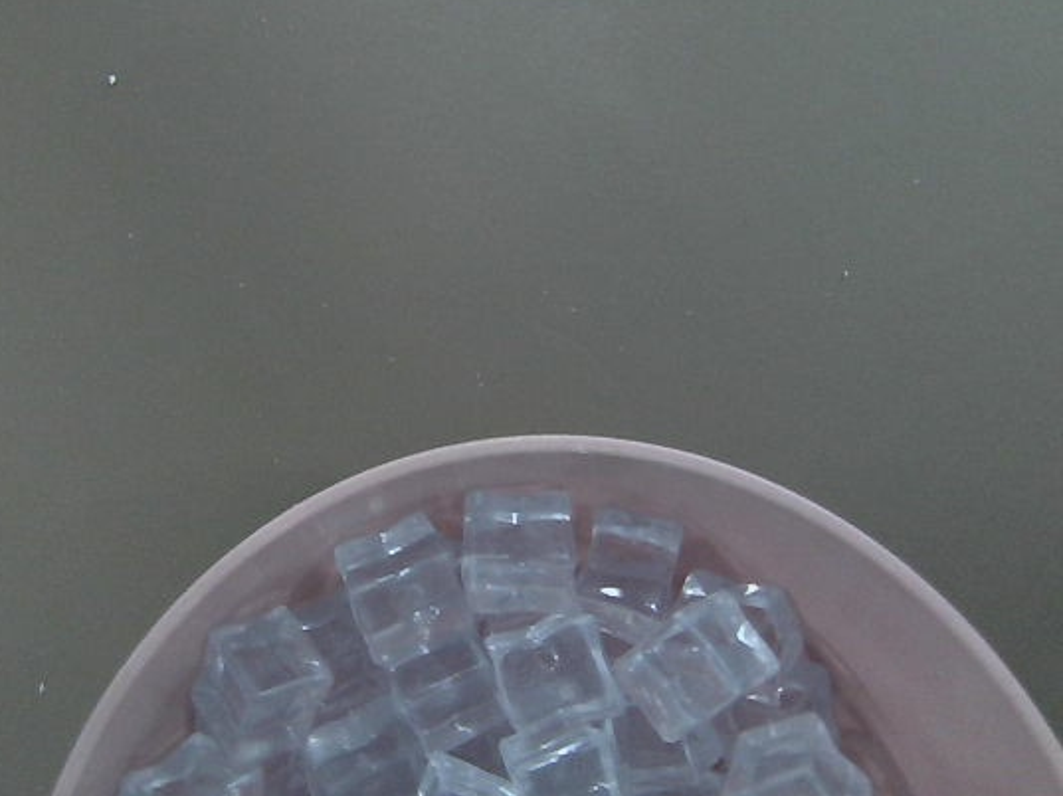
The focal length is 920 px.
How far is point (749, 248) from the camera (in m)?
0.30
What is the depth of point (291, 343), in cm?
29.5
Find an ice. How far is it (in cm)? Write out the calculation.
Location: (519, 541)
Opposite edges: (518, 494), (518, 610)
Size in pixels = 610 − 494 = 116 px
Real size ≈ 2.6 cm
Depth = focal length × real size / size in pixels = 920 × 2.6 / 116 = 20.6 cm
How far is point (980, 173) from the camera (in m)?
0.30
